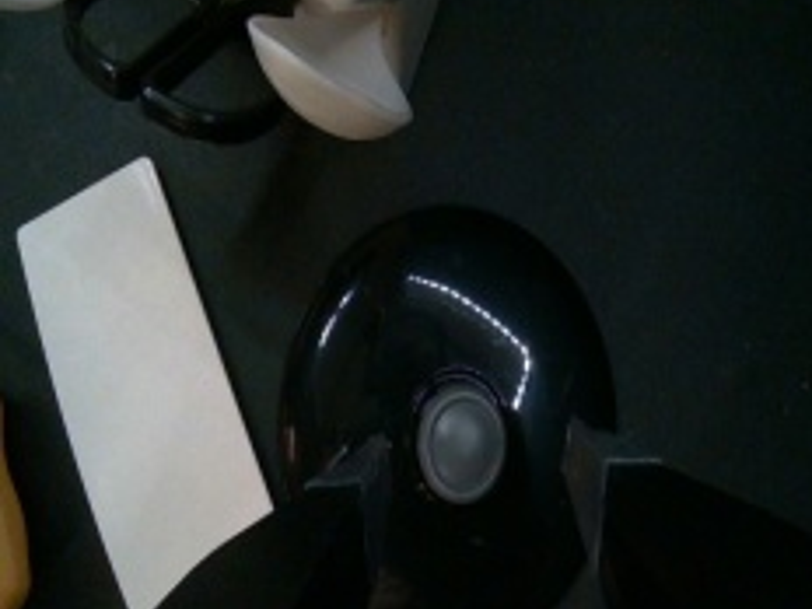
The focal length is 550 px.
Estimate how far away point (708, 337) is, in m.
0.185
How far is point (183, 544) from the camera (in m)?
0.170
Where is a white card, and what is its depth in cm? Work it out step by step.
Position in the image: (162, 453)
Edges: (64, 420), (223, 364)
Span in the image = √((223 - 64)² + (420 - 364)²) = 169 px
Physical span ≈ 5.0 cm
Depth = focal length · physical span / span in the image = 550 · 5.0 / 169 = 16.3 cm
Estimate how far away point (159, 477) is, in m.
0.169
